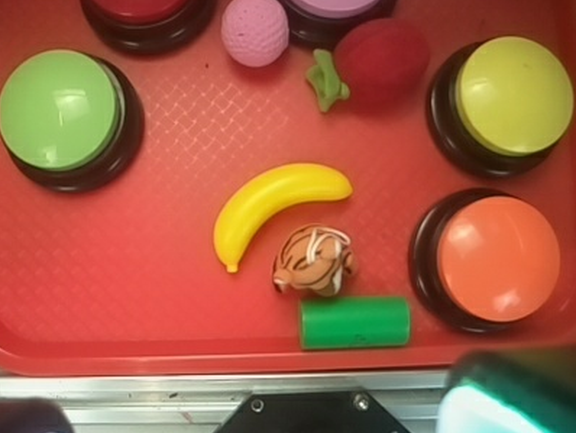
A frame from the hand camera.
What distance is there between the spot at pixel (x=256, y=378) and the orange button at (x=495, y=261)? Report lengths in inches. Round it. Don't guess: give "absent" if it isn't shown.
6
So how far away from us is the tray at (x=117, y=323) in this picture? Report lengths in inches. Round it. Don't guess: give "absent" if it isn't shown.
11
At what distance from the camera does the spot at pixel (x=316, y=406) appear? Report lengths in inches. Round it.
10
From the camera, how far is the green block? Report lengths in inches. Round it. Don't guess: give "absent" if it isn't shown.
10
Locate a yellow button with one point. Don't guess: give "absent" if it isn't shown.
(x=510, y=99)
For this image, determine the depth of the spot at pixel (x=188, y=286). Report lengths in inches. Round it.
11
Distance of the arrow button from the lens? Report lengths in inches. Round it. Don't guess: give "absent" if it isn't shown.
absent
